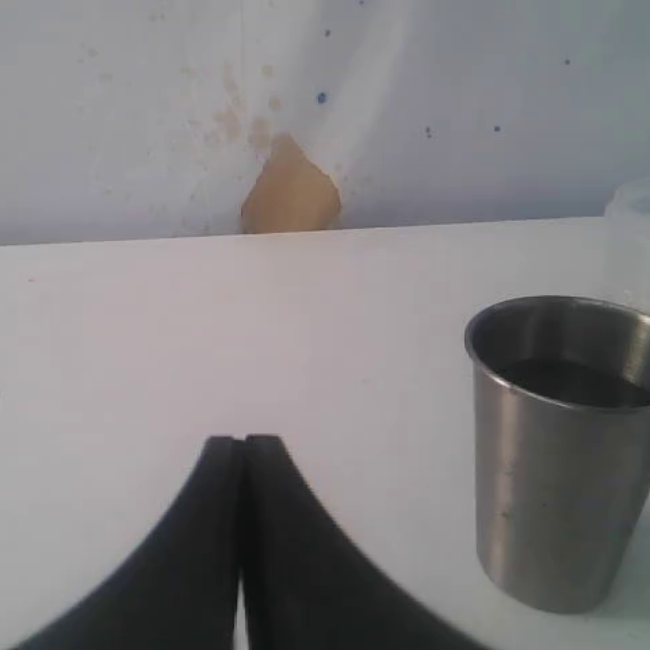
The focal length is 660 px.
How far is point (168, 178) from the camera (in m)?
0.727
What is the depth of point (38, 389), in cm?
47.7
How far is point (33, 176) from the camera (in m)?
0.728
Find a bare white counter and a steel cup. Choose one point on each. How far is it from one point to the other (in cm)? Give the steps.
Bare white counter: at (73, 352), depth ≈ 52.1 cm
Steel cup: at (566, 448), depth ≈ 25.2 cm
Offset across the image ≈ 25.0 cm
Depth offset = 52.1 - 25.2 = 26.9 cm
Distance = √(offset across the image² + depth offset²) = √(25.0² + 26.9²) = 36.7 cm
